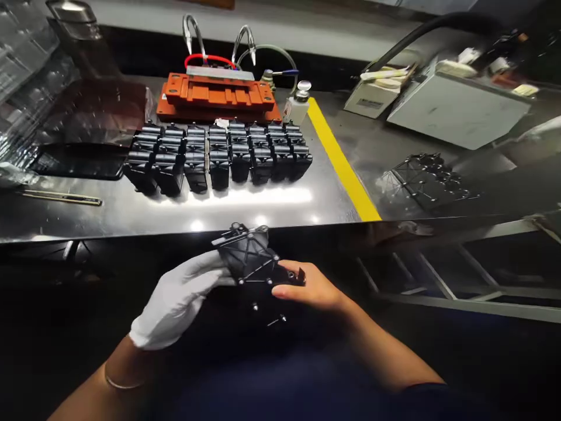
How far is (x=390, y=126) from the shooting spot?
0.69 m

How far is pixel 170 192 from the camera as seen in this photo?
0.35 meters

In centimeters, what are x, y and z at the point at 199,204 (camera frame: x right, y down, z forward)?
(-20.7, -2.0, 44.3)

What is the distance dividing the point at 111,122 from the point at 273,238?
1346 millimetres

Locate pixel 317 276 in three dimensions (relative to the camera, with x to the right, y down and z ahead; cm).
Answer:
(5.2, 12.7, 27.9)

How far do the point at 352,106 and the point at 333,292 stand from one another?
2.485 feet

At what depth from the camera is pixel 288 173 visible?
42.0 centimetres

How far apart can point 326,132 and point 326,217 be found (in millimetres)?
350

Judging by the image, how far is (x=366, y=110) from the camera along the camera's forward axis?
0.66m

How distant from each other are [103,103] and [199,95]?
258 mm

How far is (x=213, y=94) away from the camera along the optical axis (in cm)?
43.0

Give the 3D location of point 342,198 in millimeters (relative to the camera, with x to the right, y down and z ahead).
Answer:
(147, -39, 472)

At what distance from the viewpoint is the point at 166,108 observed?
43.0cm

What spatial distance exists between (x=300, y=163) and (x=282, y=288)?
314 millimetres

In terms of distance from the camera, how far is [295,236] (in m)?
1.46

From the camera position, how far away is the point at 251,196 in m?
0.49

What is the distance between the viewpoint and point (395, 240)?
0.94 m
